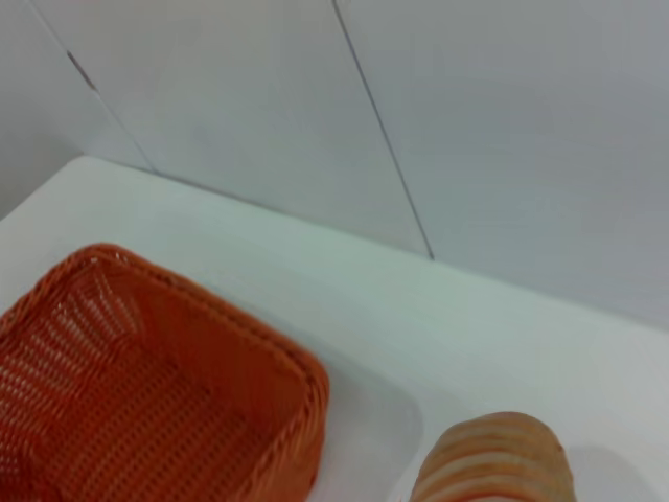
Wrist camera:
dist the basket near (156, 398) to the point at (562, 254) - 316 mm.
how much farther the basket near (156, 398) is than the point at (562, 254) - 97 mm.
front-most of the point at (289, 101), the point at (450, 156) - The point at (450, 156).
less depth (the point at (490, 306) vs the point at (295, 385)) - The point at (295, 385).
